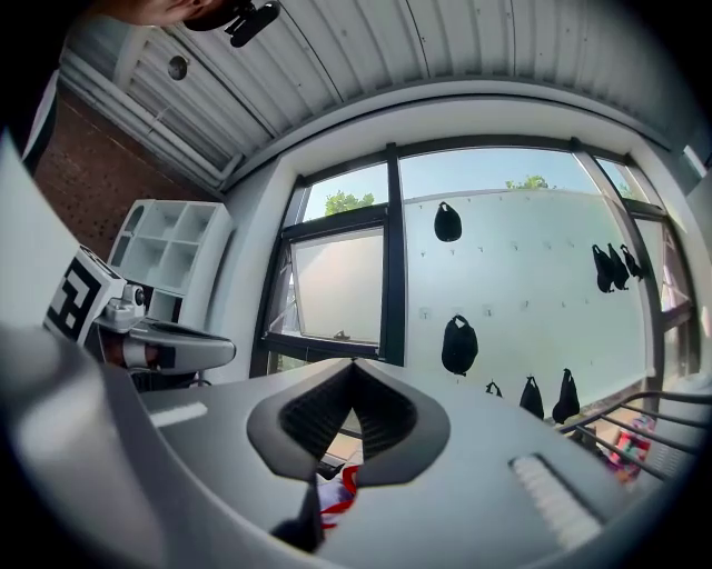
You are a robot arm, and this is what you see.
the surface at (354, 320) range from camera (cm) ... 109
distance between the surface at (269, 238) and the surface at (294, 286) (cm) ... 44
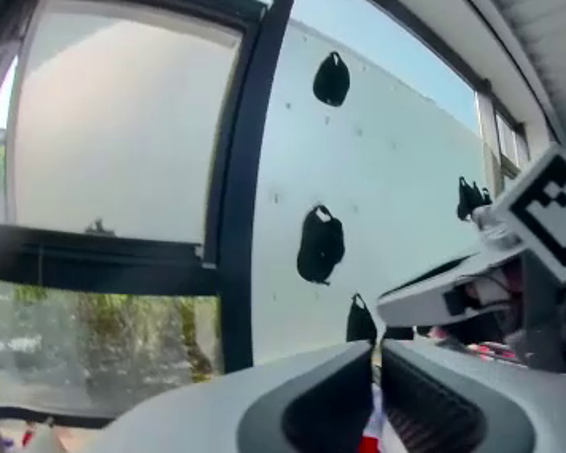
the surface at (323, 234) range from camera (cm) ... 83
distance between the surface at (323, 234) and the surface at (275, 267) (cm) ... 20
